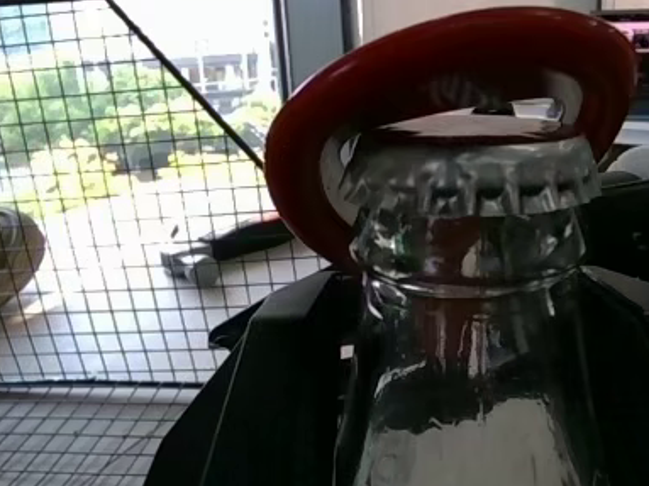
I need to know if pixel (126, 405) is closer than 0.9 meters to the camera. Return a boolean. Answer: true
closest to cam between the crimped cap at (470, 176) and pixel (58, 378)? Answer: the crimped cap at (470, 176)
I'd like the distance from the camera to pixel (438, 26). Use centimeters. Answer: 7.1 centimeters
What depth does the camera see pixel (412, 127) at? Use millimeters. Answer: 77 millimeters
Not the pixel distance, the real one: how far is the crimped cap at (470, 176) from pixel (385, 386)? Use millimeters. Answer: 30 millimeters
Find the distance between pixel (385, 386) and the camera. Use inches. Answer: 3.3 inches
